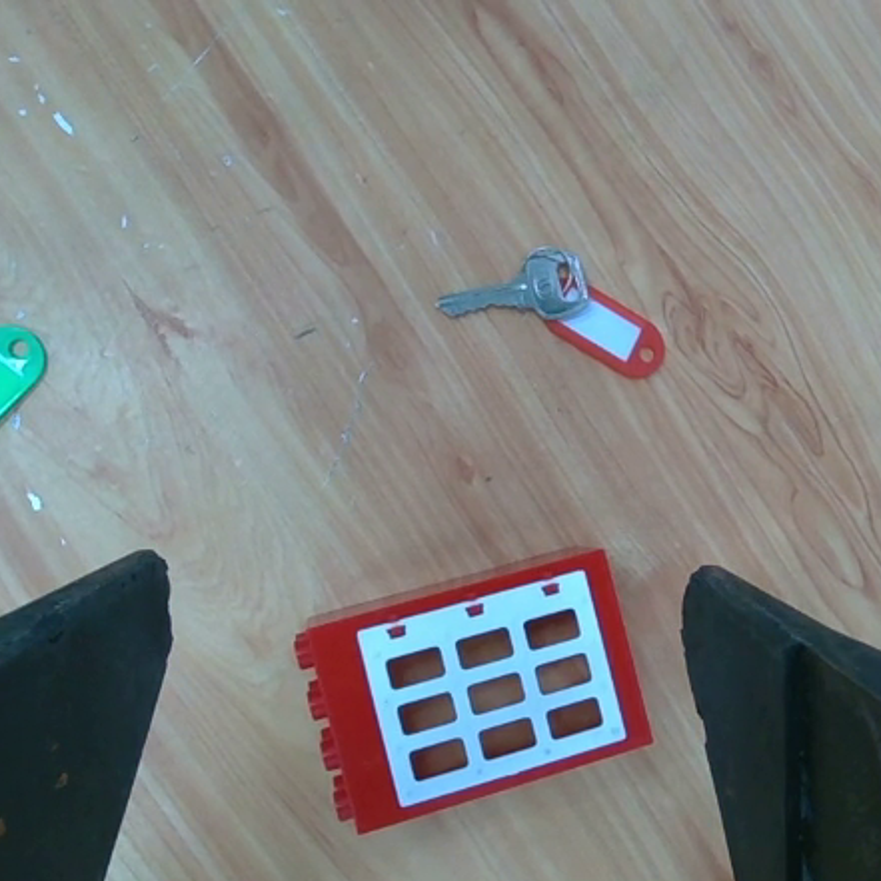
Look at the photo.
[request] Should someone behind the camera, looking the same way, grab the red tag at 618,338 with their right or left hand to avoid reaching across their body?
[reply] right
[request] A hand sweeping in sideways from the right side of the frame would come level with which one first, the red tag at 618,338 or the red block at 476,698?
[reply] the red tag
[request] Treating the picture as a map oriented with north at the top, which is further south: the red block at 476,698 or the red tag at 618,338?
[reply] the red block
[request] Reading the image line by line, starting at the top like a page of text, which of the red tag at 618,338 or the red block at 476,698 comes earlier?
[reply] the red tag
